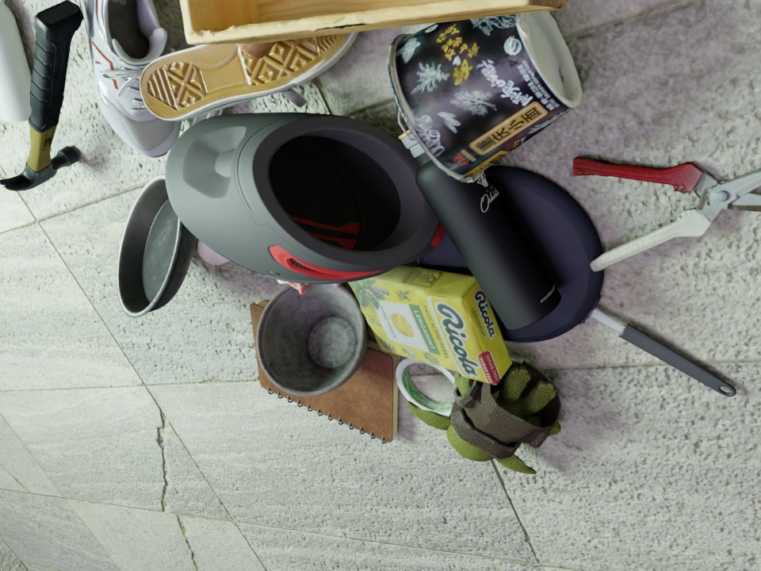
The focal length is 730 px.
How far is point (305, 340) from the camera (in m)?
0.865
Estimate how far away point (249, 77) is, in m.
0.679
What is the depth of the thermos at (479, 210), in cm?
67.8
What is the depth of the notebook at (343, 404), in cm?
99.7
